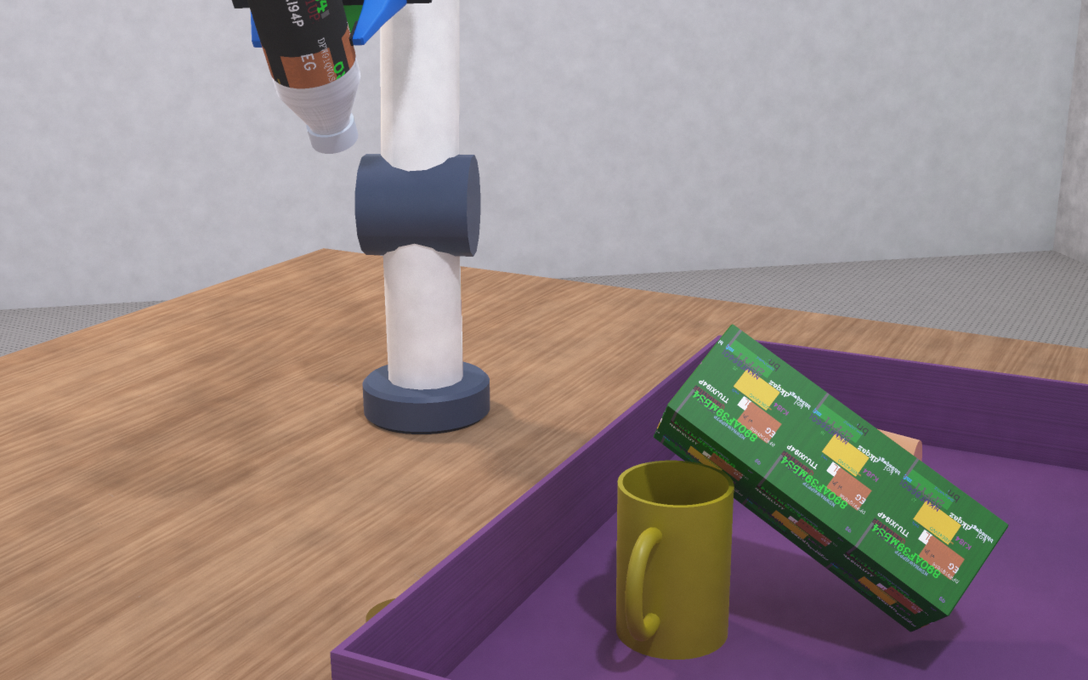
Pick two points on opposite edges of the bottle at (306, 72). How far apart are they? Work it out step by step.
Physical size: about 5.0 cm
Edge pixels: (273, 81), (356, 59)
Size in pixels = sqrt((356 - 273)^2 + (81 - 59)^2) = 86 px
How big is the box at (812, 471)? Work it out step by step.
Physical size: about 20.0 cm
Edge pixels: (687, 380), (968, 584)
Size in pixels = sqrt((968 - 687)^2 + (584 - 380)^2) = 347 px
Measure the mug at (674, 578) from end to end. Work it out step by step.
Physical size: about 12.2 cm
Edge pixels: (673, 659), (676, 461)
Size in pixels = sqrt((676 - 673)^2 + (659 - 461)^2) = 198 px
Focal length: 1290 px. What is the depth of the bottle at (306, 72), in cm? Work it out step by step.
Distance from the camera = focal length * physical size / size in pixels = 1290 * 5.0 / 86 = 75.0 cm
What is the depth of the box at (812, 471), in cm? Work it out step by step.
Distance from the camera = focal length * physical size / size in pixels = 1290 * 20.0 / 347 = 74.4 cm
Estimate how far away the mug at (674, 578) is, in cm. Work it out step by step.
Distance from the camera = focal length * physical size / size in pixels = 1290 * 12.2 / 198 = 79.5 cm
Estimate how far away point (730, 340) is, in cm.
79.2
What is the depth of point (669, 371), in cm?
130.4
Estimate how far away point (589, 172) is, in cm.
432.5
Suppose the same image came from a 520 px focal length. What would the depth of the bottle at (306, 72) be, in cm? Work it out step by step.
Distance from the camera = focal length * physical size / size in pixels = 520 * 5.0 / 86 = 30.2 cm
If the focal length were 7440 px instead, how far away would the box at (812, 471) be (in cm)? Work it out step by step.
Distance from the camera = focal length * physical size / size in pixels = 7440 * 20.0 / 347 = 428.8 cm
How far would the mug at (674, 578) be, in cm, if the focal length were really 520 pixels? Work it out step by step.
Distance from the camera = focal length * physical size / size in pixels = 520 * 12.2 / 198 = 32.0 cm
